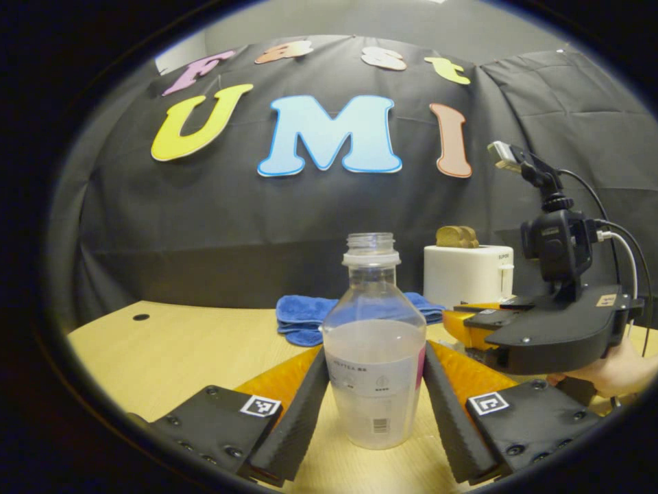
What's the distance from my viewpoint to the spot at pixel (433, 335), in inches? ~13.9 inches.
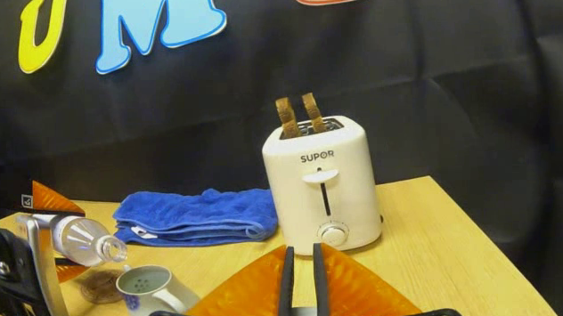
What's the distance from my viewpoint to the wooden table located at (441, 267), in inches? ~9.5 inches.
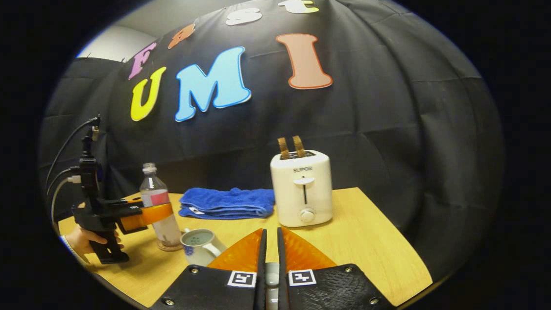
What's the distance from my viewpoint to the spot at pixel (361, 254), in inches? ~6.6 inches.
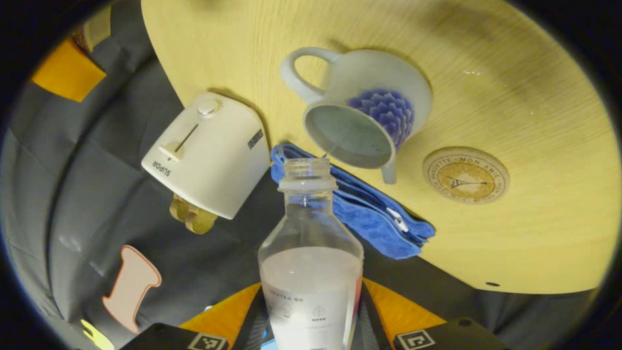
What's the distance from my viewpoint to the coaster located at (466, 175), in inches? ~6.9 inches.
